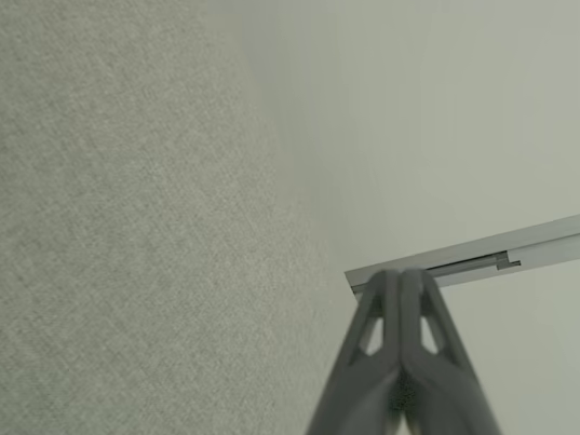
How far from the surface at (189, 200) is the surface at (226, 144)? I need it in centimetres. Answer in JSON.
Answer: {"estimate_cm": 6.6}
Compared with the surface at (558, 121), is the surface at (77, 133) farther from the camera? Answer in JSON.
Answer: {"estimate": false}
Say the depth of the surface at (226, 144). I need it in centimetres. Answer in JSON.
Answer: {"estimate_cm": 33.8}
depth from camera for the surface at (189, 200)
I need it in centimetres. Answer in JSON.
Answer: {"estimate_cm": 28.4}
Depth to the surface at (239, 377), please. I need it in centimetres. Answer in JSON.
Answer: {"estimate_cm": 27.3}
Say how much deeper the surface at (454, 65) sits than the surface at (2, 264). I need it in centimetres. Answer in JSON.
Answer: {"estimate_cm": 45.6}
